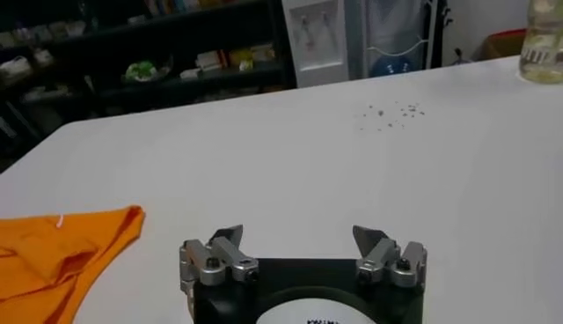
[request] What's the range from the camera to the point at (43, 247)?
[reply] Looks like 0.42 metres.
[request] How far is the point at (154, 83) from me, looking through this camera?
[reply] Its depth is about 1.92 metres.
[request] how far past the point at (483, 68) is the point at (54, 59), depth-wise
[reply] The gap is 1.17 metres.
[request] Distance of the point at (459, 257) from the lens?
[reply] It's roughly 0.30 metres from the lens.
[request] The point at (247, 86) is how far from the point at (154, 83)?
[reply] 0.63 metres
